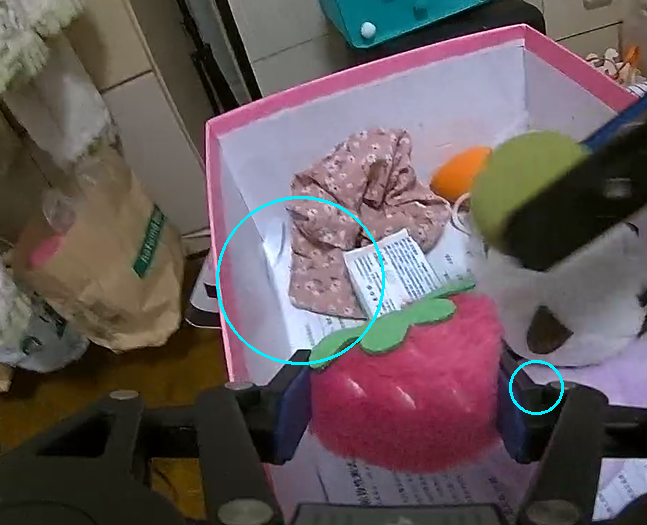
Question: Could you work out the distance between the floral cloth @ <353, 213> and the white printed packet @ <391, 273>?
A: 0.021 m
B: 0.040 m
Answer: B

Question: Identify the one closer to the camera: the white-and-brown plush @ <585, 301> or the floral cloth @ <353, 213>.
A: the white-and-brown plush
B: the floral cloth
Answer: A

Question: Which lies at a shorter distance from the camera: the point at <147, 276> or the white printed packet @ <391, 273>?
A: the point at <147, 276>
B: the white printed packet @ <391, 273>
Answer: B

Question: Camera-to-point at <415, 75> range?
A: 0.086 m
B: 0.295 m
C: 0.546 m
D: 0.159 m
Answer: B

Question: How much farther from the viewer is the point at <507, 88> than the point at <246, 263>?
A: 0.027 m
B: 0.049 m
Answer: B

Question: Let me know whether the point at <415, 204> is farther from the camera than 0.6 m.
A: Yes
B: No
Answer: B

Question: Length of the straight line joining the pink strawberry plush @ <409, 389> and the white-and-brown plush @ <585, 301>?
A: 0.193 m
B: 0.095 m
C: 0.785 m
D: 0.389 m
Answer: B

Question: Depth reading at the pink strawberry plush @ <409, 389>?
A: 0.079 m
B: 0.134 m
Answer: B

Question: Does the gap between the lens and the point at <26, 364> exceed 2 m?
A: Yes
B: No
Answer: B

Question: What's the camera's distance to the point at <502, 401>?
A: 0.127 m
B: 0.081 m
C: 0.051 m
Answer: A

